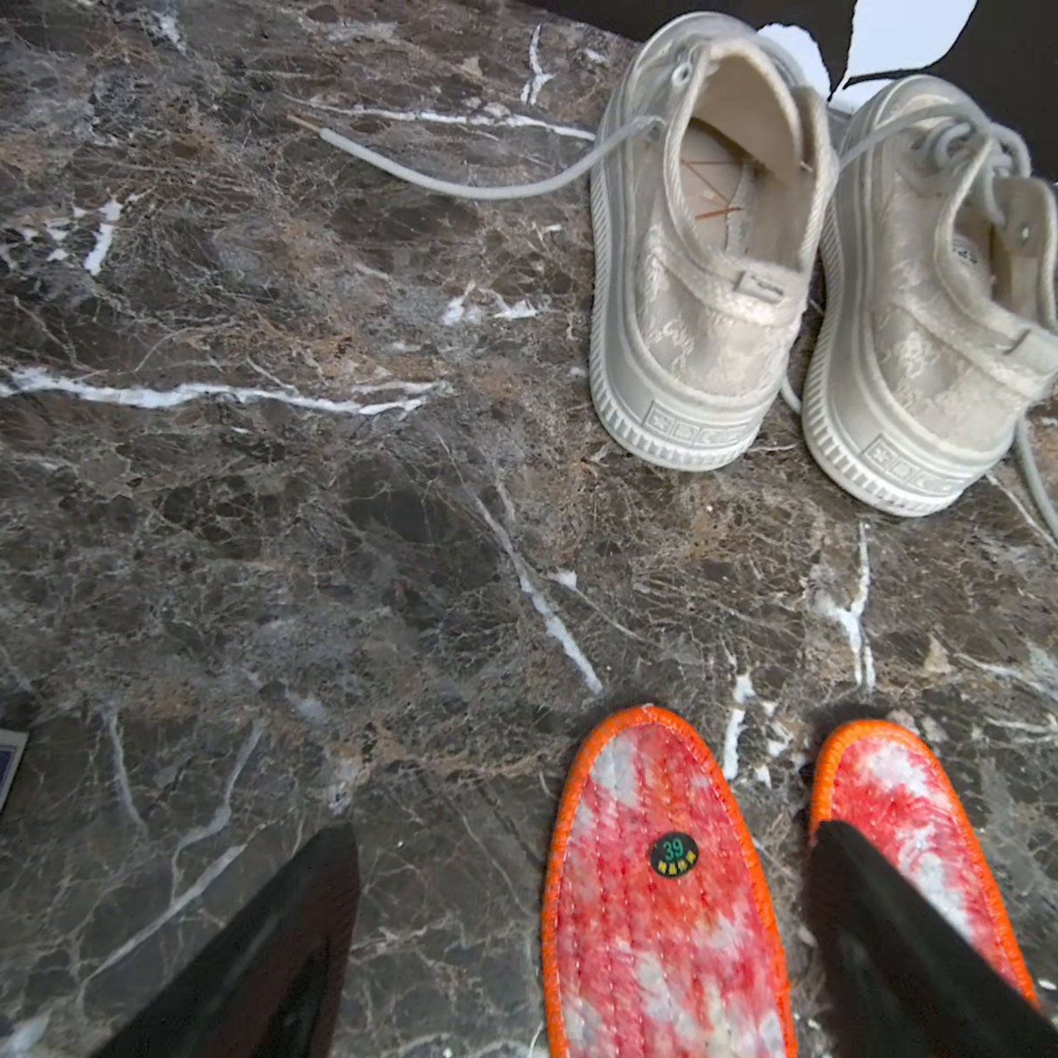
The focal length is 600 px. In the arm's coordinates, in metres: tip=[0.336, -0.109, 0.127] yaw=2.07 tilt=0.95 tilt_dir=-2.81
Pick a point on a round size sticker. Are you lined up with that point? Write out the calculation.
Round size sticker: at (674, 853)
Going straight down, the gripper lands at: (497, 840)
Gap right in the picture ~ 0.056 m
Gap up in the picture ~ -0.003 m
Picture right, in the arm's axes = (cos(yaw), sin(yaw)) = (cos(2.07), sin(2.07)) = (-0.479, 0.878)
Picture up, in the arm's axes = (-sin(yaw), cos(yaw)) = (-0.878, -0.479)
Move = gap right * picture right + gap up * picture up = 0.056 * (-0.479, 0.878) + (-0.003) * (-0.878, -0.479) = (-0.024, 0.051) m
New position = tip + move = (0.336, -0.109) + (-0.024, 0.051) = (0.312, -0.058) m
Length of the move = sqrt((-0.024)**2 + 0.051**2) = 0.056 m
Lined up (within 0.02 m)? 0.056 >= 0.02, so no
